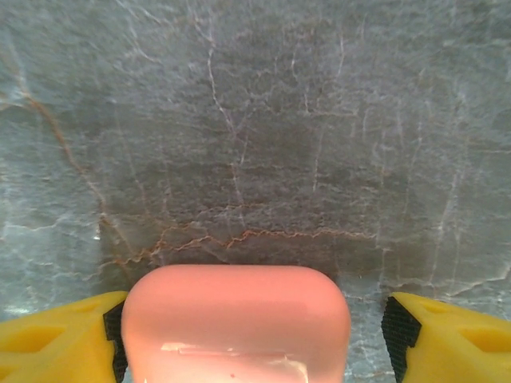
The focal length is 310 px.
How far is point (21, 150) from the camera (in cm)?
8.1
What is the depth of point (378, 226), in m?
0.086
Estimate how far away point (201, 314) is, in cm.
7.3
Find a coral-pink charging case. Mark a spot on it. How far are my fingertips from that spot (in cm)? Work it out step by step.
Where the fingertips would meet: pixel (259, 306), depth: about 9.3 cm
Coral-pink charging case: pixel (204, 323), depth: about 7.3 cm
Forward = object depth - fingertip depth = 7.3 - 9.3 = -2.0 cm
Right of the fingertips: about -1.3 cm
Down from the fingertips: about -0.3 cm
Straight-line distance = sqrt(forward^2 + right^2 + down^2) = sqrt((-2.0)^2 + (-1.3)^2 + (-0.3)^2) = 2.4 cm
